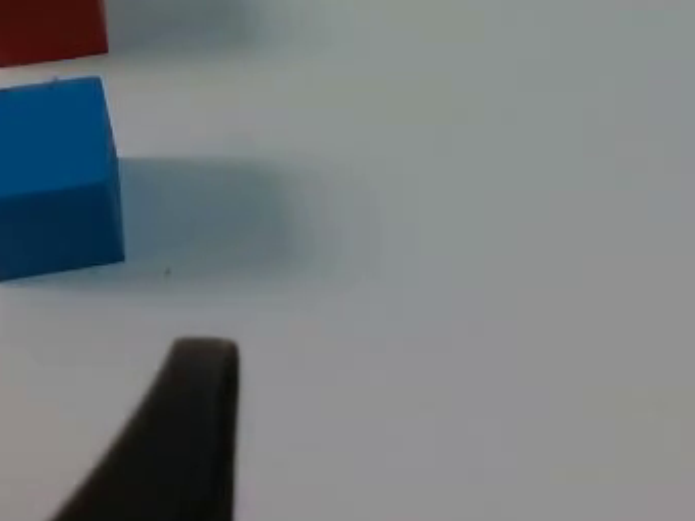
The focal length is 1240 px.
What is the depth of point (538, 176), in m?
0.466
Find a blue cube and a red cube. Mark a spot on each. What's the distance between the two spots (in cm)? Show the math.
Blue cube: pixel (41, 176), depth ≈ 41.1 cm
Red cube: pixel (37, 3), depth ≈ 48.6 cm
Difference in the image plane ≈ 6.5 cm
Depth difference = 48.6 - 41.1 = 7.5 cm
Total distance = √(difference in the image plane² + depth difference²) = √(6.5² + 7.5²) = 9.9 cm
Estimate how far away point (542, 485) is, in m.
0.389
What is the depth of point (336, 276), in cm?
44.1
